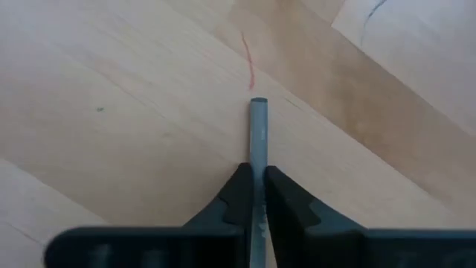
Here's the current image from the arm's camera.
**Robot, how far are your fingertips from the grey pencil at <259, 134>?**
Around 0.02 m to the grey pencil at <259, 134>.

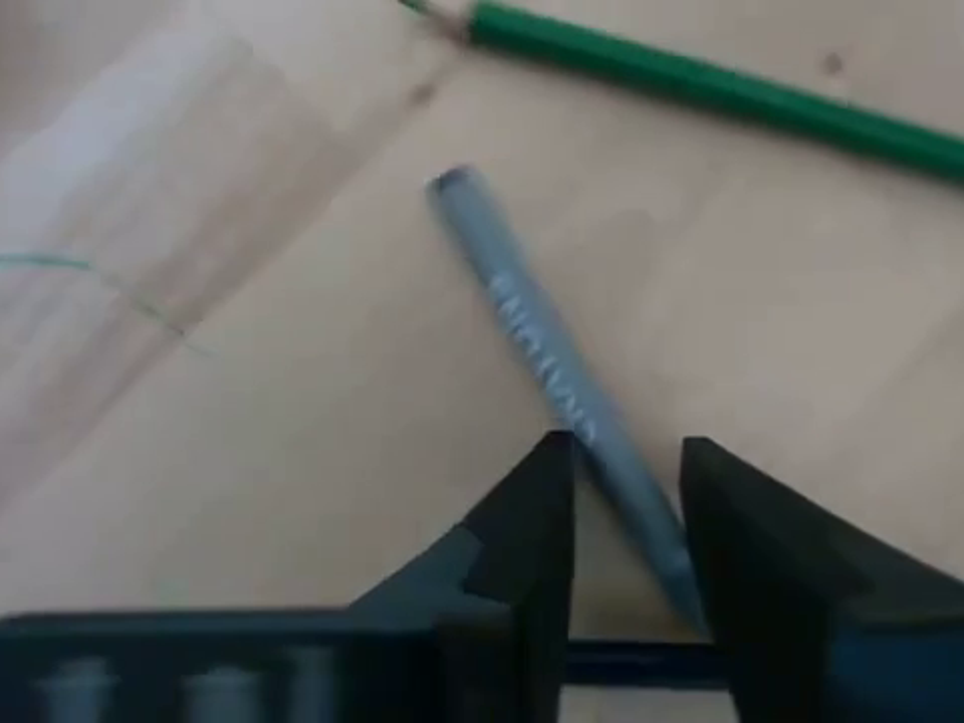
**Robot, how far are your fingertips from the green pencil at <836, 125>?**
Around 0.06 m to the green pencil at <836, 125>.

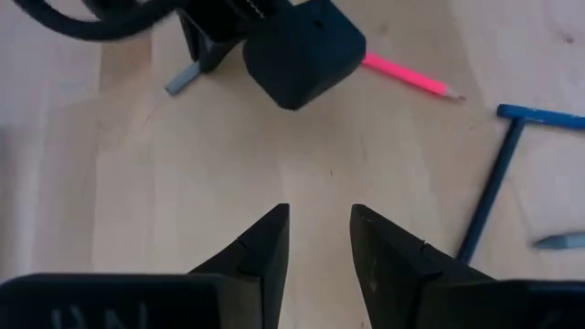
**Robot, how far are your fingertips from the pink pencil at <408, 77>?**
Around 0.14 m to the pink pencil at <408, 77>.

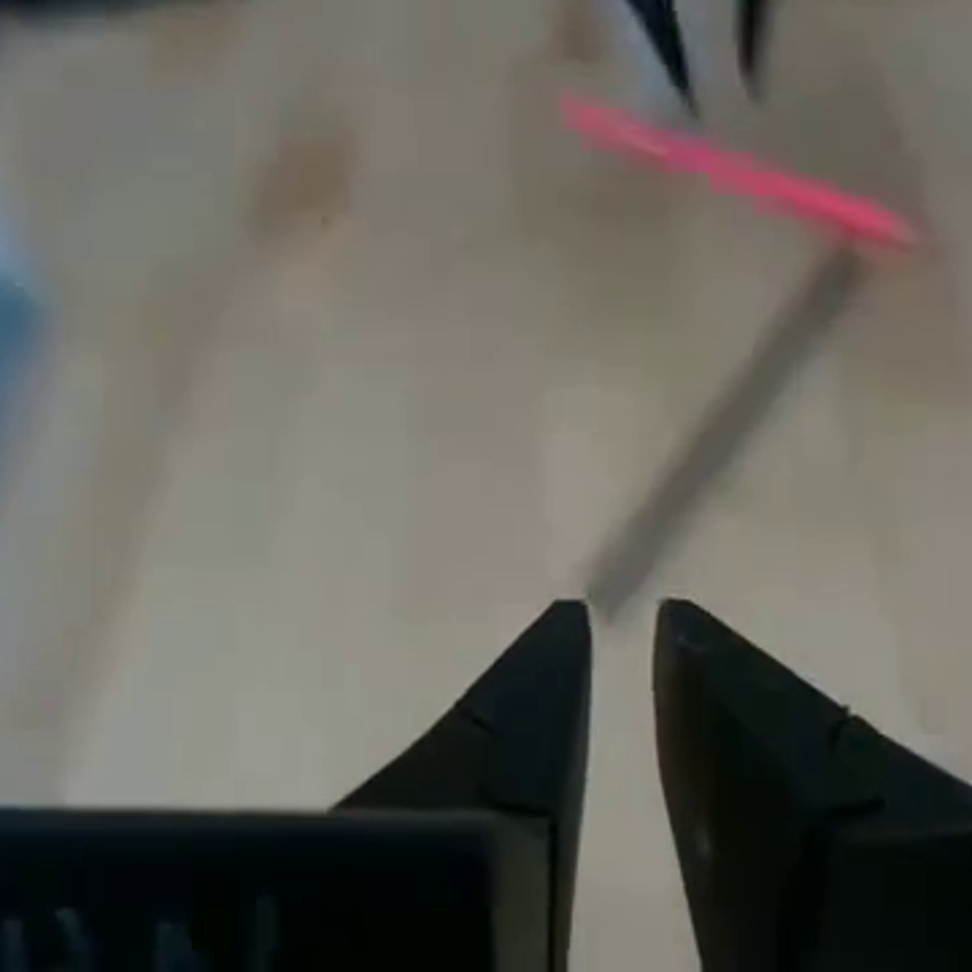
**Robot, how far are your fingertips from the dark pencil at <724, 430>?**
Around 0.18 m to the dark pencil at <724, 430>.

